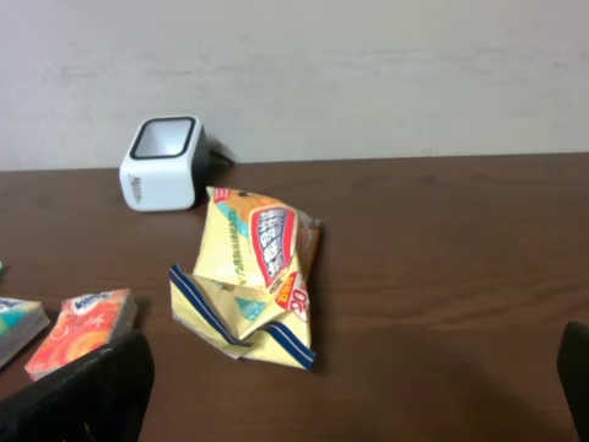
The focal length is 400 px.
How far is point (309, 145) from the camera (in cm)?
60.7
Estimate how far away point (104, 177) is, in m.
0.600
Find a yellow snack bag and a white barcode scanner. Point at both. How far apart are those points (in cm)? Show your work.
Yellow snack bag: pixel (242, 300), depth ≈ 28.8 cm
White barcode scanner: pixel (165, 161), depth ≈ 47.4 cm
Offset in the image plane ≈ 19.1 cm
Depth offset = 47.4 − 28.8 = 18.6 cm
Total distance = √(offset in the image plane² + depth offset²) = √(19.1² + 18.6²) = 26.7 cm
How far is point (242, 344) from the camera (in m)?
0.275
